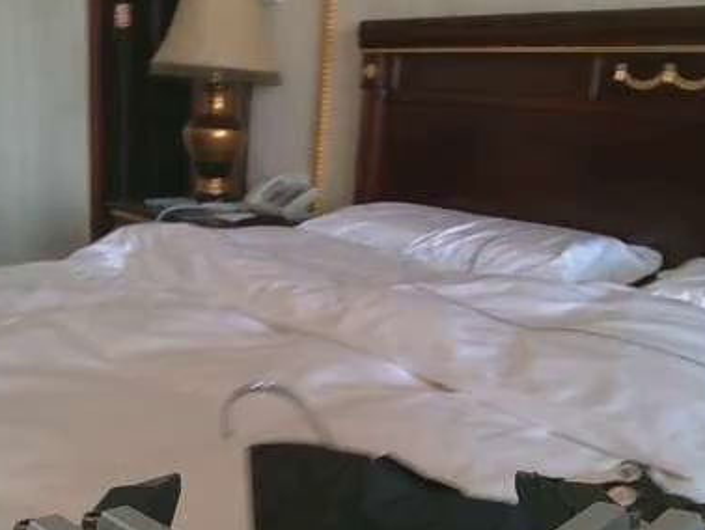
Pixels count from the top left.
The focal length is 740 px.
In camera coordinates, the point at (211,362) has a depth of 0.9m.
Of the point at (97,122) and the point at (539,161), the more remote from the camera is the point at (97,122).
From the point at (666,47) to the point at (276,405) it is 1.4m.
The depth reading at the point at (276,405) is 0.8m.
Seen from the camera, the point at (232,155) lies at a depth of 2.5m.
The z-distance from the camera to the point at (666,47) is 1.7m.
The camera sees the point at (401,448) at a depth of 0.7m.
